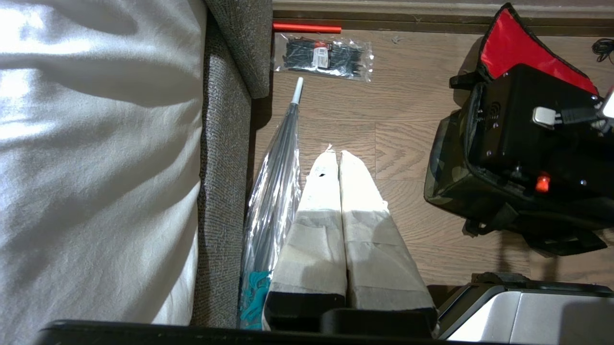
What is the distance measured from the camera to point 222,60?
0.404 meters

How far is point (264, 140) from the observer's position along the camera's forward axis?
704mm

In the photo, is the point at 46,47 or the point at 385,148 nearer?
the point at 46,47

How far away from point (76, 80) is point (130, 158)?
60mm

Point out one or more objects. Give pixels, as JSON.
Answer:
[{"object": "folded clear umbrella", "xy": [276, 191]}]

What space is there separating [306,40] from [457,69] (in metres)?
0.366

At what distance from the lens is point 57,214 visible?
0.158 m

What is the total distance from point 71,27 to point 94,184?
0.286ft

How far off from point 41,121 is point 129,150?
0.210 ft

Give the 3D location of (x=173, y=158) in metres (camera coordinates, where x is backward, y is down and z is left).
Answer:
(-0.276, -0.016, 0.117)

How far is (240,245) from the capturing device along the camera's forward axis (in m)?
0.514

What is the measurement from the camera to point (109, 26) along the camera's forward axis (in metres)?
0.196

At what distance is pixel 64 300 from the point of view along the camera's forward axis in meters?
0.163

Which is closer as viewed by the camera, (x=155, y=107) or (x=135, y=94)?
(x=135, y=94)

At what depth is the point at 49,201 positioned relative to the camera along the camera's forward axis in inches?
6.01

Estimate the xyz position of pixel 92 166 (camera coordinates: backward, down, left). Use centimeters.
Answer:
(-18.0, -0.6, 12.4)

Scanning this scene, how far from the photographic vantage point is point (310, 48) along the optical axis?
2.445ft
